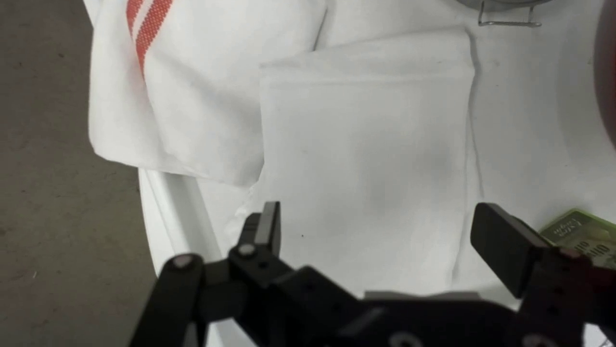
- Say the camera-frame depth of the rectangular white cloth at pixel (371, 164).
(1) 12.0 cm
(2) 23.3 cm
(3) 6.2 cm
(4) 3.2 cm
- 2
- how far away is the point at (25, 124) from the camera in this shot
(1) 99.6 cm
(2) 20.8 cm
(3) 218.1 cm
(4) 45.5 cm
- 1
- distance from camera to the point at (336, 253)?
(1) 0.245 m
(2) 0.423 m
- 1
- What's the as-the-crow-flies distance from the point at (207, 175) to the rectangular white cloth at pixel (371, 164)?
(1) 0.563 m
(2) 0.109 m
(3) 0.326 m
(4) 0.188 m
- 2
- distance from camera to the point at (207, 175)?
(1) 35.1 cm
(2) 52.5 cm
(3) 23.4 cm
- 3
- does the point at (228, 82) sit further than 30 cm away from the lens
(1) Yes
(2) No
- 2
